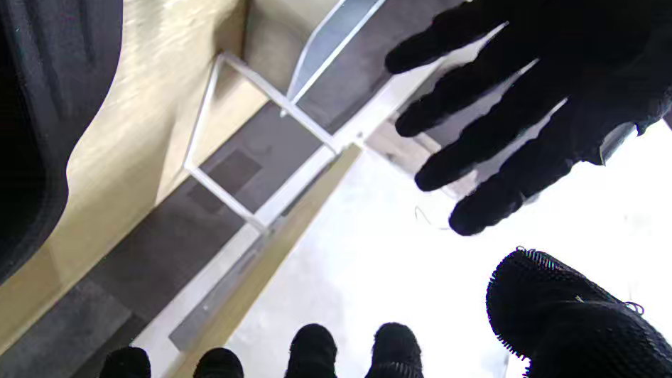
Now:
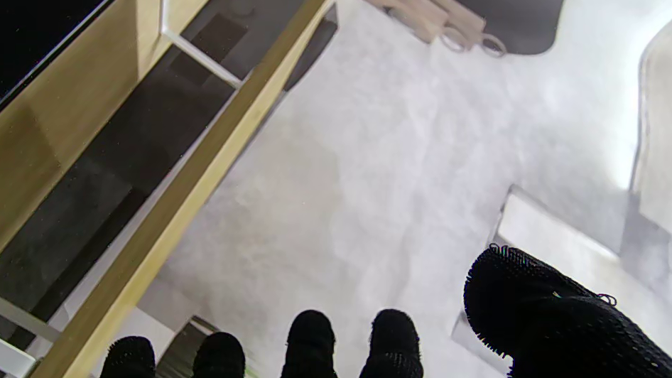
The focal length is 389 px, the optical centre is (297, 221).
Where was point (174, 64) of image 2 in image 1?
[191, 192]
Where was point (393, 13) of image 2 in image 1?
[395, 160]
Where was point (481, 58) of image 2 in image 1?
hidden
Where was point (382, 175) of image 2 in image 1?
[384, 315]
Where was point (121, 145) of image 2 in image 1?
[126, 268]
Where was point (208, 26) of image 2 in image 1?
[226, 160]
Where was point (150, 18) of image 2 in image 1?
[178, 157]
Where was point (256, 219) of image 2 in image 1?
[255, 355]
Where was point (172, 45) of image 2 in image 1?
[190, 176]
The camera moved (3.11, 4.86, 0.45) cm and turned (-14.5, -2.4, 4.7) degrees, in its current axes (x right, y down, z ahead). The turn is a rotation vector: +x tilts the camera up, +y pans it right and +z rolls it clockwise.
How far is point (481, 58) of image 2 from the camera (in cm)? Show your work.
In image 1: hidden, so can't triangulate
Depth by eye ~ 67.4 cm
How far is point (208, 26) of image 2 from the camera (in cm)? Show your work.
In image 1: (226, 160)
Lens distortion: small
Corrected for the turn = (226, 160) rotated by (14.5, 2.4, -4.7) degrees = (229, 60)
Parallax in y = 60 - 26 = 34 px
Pixels from centre = 60 - 221 = -161 px
Depth = (focal length * move down - pixels from centre * move ahead) / parallax = (389 * 4.86 - (-161) * 0.45) / 34 = (1890.54 - (-72.45)) / 34 = 1962.99 / 34 = 57.7 cm
